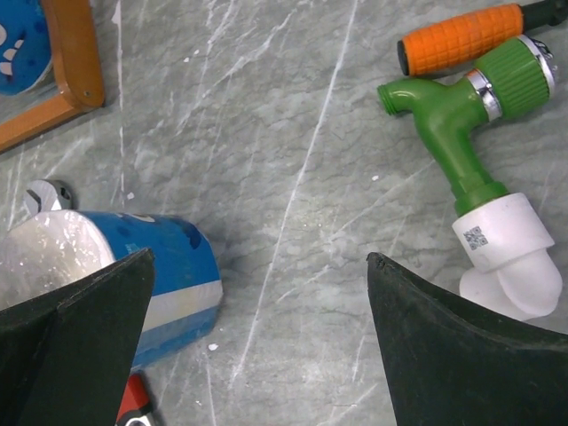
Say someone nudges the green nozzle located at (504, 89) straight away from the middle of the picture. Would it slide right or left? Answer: Right.
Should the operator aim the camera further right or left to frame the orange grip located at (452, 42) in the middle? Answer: Right.
